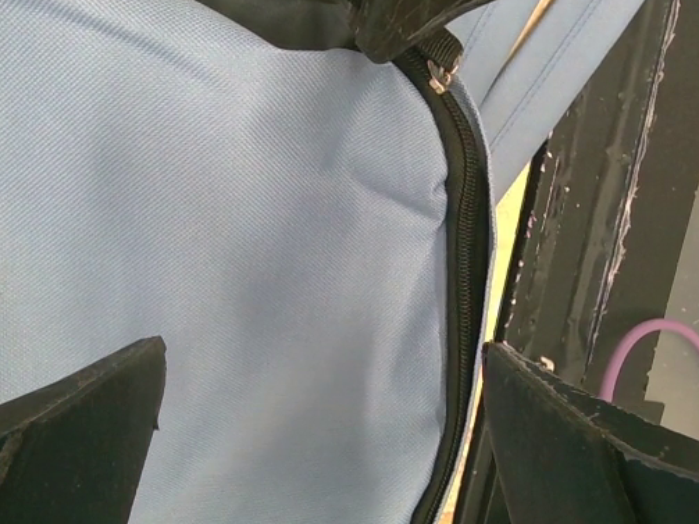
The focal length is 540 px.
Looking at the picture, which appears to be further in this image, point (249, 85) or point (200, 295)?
point (200, 295)

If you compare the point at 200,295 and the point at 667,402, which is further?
the point at 667,402

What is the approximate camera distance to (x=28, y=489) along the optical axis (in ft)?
0.277

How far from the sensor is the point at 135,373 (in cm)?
12.7

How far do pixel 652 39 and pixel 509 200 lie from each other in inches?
5.23

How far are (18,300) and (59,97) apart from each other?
68 mm

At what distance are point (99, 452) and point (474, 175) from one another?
0.145 meters

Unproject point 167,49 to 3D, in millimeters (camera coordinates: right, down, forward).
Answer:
(-56, -66, 166)

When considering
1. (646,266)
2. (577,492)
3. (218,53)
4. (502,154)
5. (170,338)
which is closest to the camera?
(577,492)

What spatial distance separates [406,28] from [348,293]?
0.321 ft

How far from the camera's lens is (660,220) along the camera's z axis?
342 millimetres

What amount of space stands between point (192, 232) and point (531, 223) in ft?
0.706

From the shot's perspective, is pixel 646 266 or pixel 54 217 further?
pixel 646 266

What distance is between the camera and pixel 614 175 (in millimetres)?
333

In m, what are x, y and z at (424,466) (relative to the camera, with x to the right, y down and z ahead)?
(0.028, 0.076, 0.202)

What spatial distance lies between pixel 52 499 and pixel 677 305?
373mm

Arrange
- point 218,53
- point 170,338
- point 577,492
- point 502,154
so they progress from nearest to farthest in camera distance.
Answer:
point 577,492 → point 218,53 → point 170,338 → point 502,154

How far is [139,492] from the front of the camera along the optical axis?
0.662 feet

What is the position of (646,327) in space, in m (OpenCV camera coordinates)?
(0.193, 0.042, 0.348)

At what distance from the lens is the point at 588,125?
1.069 feet

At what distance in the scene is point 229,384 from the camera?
202 mm

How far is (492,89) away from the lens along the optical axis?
31.2 centimetres

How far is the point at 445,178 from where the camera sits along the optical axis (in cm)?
19.8
